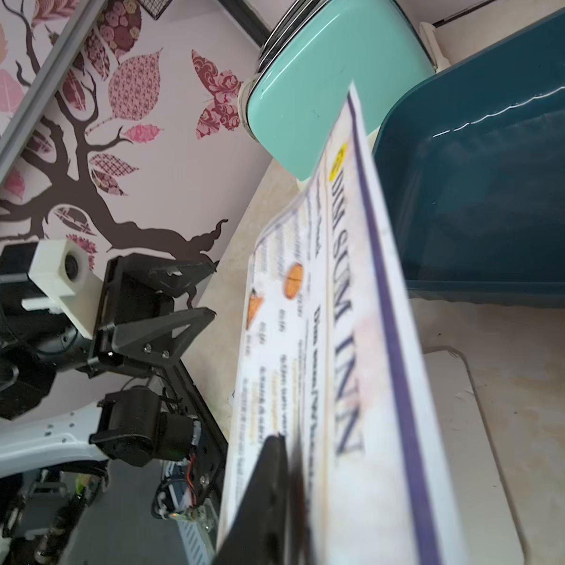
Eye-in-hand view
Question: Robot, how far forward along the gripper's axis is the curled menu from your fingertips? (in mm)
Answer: About 36 mm along the axis.

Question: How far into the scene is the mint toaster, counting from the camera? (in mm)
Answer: It's roughly 384 mm from the lens.

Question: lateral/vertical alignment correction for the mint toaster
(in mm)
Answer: Shift 50 mm right and 149 mm up.

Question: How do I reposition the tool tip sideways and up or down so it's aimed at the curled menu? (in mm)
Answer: I'd say 8 mm right and 42 mm up.

